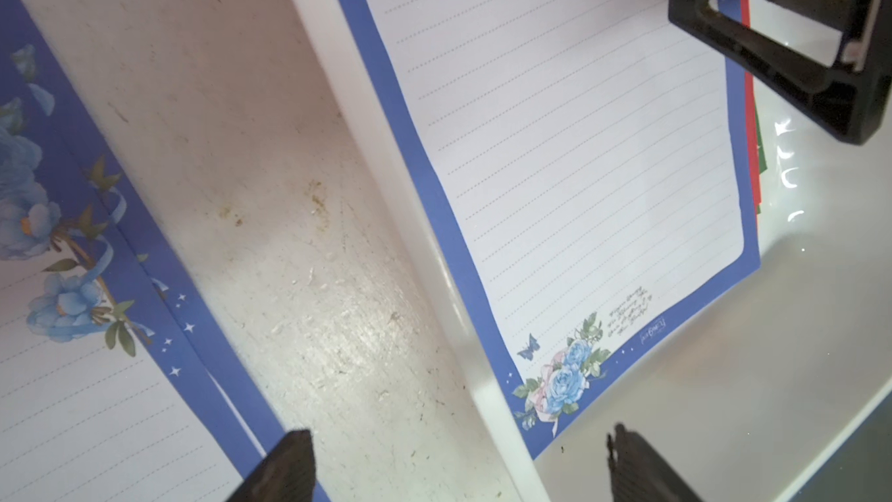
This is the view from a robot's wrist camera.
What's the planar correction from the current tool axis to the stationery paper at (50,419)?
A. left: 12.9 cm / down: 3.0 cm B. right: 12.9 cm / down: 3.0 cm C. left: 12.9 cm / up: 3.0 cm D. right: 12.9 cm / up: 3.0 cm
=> A.
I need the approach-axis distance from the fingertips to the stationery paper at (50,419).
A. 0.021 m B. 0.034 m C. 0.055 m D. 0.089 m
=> B.
